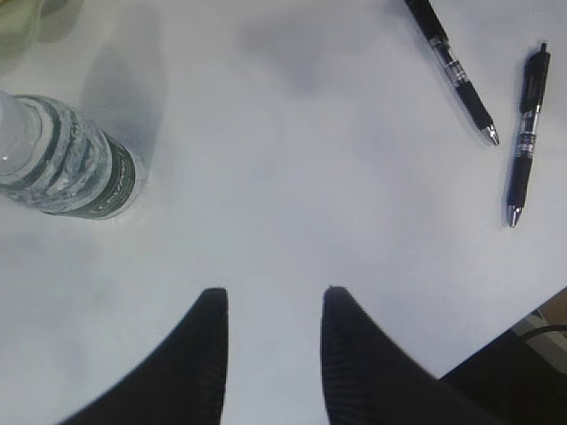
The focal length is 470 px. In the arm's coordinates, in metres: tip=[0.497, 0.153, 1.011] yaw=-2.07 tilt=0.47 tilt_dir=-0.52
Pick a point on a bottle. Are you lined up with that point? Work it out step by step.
Bottle: at (40, 151)
Going straight down, the gripper lands at: (265, 270)
Gap right in the image: about -0.109 m
Gap up in the image: about 0.062 m
Image right, in the arm's axes = (cos(yaw), sin(yaw)) = (cos(-2.07), sin(-2.07)) = (-0.479, -0.878)
Image up, in the arm's axes = (-sin(yaw), cos(yaw)) = (0.878, -0.479)
Move = gap right * image right + gap up * image up = -0.109 * (-0.479, -0.878) + 0.062 * (0.878, -0.479) = (0.107, 0.066) m
New position = tip + move = (0.497, 0.153) + (0.107, 0.066) = (0.604, 0.219) m
Distance to move = sqrt(0.107^2 + 0.066^2) = 0.126 m
Lined up (within 0.02 m)? 0.126 >= 0.02, so no
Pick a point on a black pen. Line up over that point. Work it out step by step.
Black pen: at (536, 67)
Going straight down, the gripper lands at: (265, 270)
Gap right in the image: about 0.209 m
Gap up in the image: about 0.160 m
Image right, in the arm's axes = (cos(yaw), sin(yaw)) = (cos(-2.07), sin(-2.07)) = (-0.479, -0.878)
Image up, in the arm's axes = (-sin(yaw), cos(yaw)) = (0.878, -0.479)
Move = gap right * image right + gap up * image up = 0.209 * (-0.479, -0.878) + 0.160 * (0.878, -0.479) = (0.040, -0.260) m
New position = tip + move = (0.497, 0.153) + (0.040, -0.260) = (0.537, -0.107) m
Distance to move = sqrt(0.040^2 + (-0.260)^2) = 0.263 m
Lined up before the move (within 0.02 m)? 0.263 >= 0.02, so no
